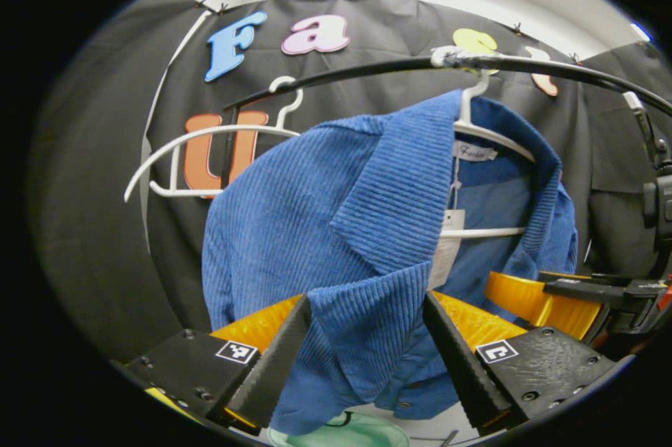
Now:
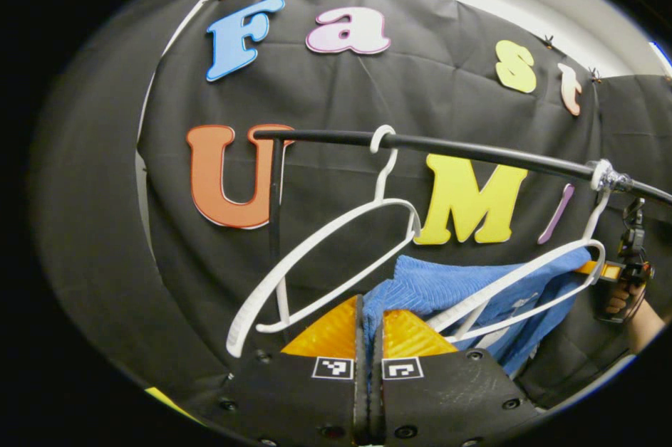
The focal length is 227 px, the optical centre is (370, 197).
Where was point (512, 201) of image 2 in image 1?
hidden
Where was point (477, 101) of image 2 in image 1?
[433, 83]
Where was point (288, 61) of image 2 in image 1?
[266, 63]
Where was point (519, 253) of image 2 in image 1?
hidden
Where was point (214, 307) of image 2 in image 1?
[193, 281]
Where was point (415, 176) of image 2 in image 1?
hidden
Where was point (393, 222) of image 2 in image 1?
hidden
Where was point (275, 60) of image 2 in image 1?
[257, 63]
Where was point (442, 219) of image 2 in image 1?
hidden
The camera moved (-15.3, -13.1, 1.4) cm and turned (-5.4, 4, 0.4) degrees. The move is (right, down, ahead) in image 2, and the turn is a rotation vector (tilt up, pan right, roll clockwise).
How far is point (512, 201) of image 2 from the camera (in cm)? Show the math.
Same point in image 1: hidden, so can't triangulate
Depth by eye ≈ 60.2 cm
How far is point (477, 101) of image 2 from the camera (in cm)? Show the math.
Same point in image 1: (433, 83)
Lens distortion: too large to triangulate
Depth by eye ≈ 52.8 cm
